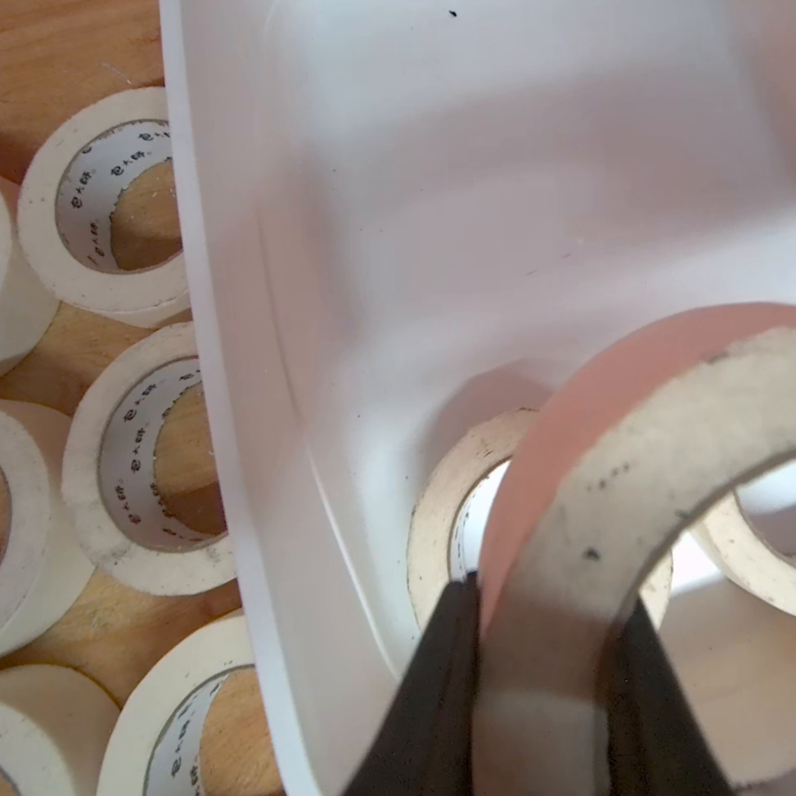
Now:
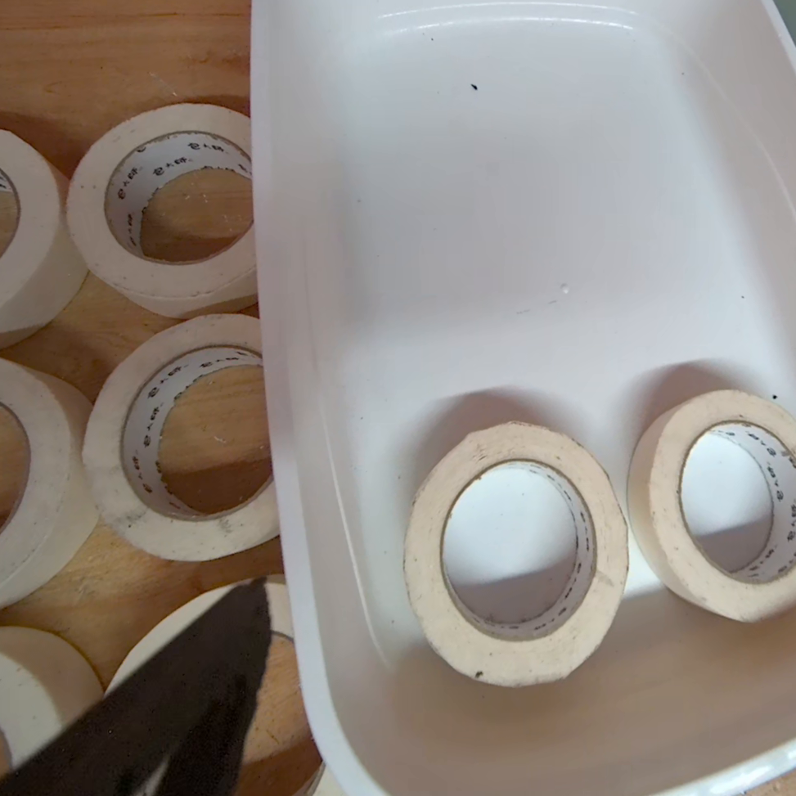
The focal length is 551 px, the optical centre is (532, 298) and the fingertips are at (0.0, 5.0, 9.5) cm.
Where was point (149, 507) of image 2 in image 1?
[133, 541]
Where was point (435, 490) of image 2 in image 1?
[437, 495]
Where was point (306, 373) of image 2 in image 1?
[268, 383]
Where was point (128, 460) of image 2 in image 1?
[110, 492]
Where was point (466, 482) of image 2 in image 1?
[472, 483]
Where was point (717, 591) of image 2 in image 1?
[788, 589]
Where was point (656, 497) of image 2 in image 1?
[702, 482]
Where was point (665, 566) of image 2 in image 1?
[721, 561]
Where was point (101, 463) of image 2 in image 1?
[81, 499]
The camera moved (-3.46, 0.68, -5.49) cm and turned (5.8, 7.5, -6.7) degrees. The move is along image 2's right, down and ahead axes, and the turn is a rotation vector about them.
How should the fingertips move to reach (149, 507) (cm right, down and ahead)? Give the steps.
Same point in image 1: (133, 541)
Lens distortion: small
Without the rotation = (133, 541) rotated by (-5.8, -7.5, 6.7) degrees = (-50, 583)
Shift in x = -50 − 149 = -199 px
Pixels from centre = -50 − 532 = -582 px
Depth = (focal length × move right − pixels from centre × move ahead) / shift = (551 × (-3.46) − (-582) × (-5.49)) / (-199) = (-1906.46 − 3195.18) / (-199) = -5101.64 / (-199) = 25.6 cm
Right of the camera ≈ -17.9 cm
Down from the camera ≈ 9.2 cm
From the fingertips = (right, down, depth) − fingertips = (-17.9, 9.2, 25.6) − (0.0, 5.0, 9.5) = (-17.9, 4.2, 16.1) cm
If I closed now, would that point be between the fingertips? no
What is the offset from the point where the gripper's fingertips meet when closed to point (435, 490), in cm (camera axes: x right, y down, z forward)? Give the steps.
Same point in image 1: (437, 495)
Lens distortion: small
Without the rotation = (437, 495) rotated by (-5.8, -7.5, 6.7) degrees = (327, 551)
Shift in x = 327 − 435 = -108 px
Pixels from centre = 327 − 532 = -205 px
Depth = (focal length × move right − pixels from centre × move ahead) / shift = (551 × (-3.46) − (-205) × (-5.49)) / (-108) = (-1906.46 − 1125.45) / (-108) = -3031.91 / (-108) = 28.1 cm
Right of the camera ≈ -5.0 cm
Down from the camera ≈ 9.2 cm
From the fingertips = (right, down, depth) − fingertips = (-5.0, 9.2, 28.1) − (0.0, 5.0, 9.5) = (-5.0, 4.2, 18.6) cm
If I closed now, would that point be between the fingertips? no
